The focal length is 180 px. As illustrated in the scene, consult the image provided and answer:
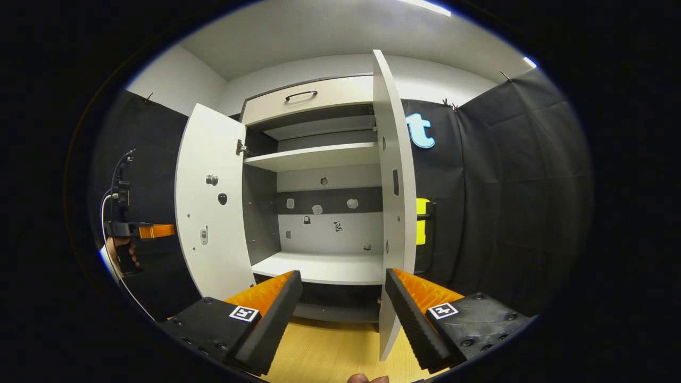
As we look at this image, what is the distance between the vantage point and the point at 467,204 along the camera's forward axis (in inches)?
39.05

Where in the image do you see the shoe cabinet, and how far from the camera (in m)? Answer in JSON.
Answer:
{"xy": [319, 157], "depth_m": 0.596}

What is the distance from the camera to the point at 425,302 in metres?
0.077

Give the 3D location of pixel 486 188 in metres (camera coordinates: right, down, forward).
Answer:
(0.941, -0.057, 0.815)

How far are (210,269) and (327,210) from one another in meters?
0.622

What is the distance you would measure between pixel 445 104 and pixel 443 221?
111.5 cm

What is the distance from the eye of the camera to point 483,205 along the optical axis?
83.9cm

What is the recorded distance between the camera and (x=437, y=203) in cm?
104.1

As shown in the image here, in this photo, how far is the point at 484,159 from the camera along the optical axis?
0.821 meters

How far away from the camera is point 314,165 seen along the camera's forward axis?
0.751 m

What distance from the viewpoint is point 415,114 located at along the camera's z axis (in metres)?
1.074

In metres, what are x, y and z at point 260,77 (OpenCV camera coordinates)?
(-0.885, -1.463, 1.278)

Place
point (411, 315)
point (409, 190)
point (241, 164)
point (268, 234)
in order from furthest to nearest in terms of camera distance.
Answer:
point (268, 234), point (241, 164), point (409, 190), point (411, 315)

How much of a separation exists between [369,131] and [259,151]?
0.537 metres

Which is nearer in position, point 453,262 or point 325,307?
point 325,307

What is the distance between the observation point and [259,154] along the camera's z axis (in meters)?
0.679

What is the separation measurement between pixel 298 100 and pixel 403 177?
0.530 meters

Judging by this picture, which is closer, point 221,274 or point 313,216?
point 221,274
